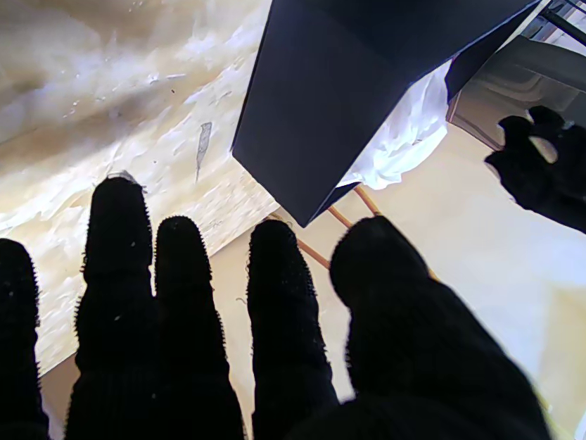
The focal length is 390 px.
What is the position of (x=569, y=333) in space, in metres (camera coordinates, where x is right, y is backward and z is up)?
(0.349, -0.567, -0.146)

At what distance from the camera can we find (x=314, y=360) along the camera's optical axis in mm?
107

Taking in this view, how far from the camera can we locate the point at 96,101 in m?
0.142

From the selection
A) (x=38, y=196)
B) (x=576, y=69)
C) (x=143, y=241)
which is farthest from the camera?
(x=576, y=69)

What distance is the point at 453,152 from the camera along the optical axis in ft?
2.267

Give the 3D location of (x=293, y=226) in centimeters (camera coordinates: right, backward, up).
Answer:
(-0.2, -56.9, -0.9)

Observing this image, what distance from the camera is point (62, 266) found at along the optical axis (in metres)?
0.220

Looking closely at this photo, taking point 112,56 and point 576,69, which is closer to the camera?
point 112,56

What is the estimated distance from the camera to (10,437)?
6.9 cm

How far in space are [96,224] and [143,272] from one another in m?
0.018

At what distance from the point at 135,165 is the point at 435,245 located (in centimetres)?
50.6

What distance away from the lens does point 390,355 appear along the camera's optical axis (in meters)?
0.070

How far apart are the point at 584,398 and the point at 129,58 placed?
0.630 metres

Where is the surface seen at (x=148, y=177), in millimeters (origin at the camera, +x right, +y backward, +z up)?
(-86, -217, 26)

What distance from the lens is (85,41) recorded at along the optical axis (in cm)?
11.9

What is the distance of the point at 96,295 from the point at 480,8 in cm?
21.0

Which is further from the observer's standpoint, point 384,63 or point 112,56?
point 384,63

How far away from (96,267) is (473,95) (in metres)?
0.829

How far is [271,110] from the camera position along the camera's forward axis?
0.224 meters

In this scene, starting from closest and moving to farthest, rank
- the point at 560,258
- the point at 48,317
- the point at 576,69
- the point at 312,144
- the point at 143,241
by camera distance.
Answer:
the point at 143,241
the point at 312,144
the point at 48,317
the point at 560,258
the point at 576,69

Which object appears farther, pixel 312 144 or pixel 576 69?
pixel 576 69

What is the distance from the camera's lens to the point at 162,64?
157 mm

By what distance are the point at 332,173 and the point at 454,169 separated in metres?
0.511
